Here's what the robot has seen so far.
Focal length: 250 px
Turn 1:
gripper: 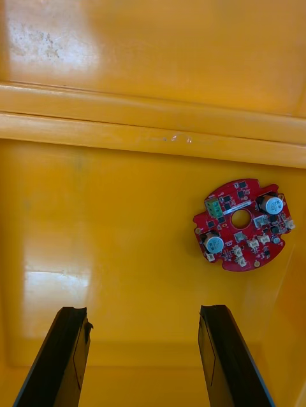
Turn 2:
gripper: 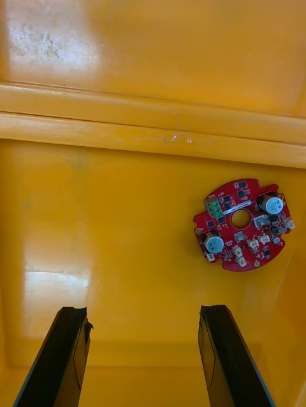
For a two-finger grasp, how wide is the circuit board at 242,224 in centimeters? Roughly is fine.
~9 centimetres
